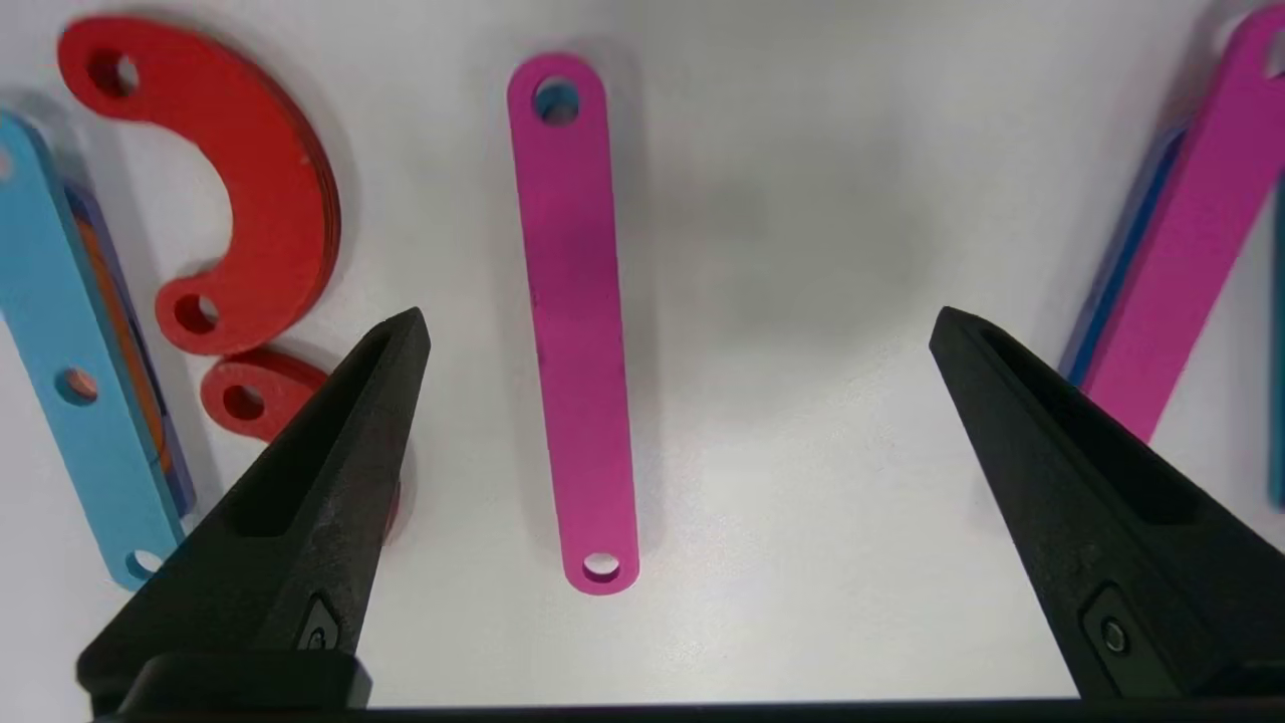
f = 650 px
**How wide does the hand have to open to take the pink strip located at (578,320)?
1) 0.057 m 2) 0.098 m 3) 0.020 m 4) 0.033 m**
3) 0.020 m

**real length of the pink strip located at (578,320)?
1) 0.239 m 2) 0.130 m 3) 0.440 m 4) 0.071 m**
2) 0.130 m

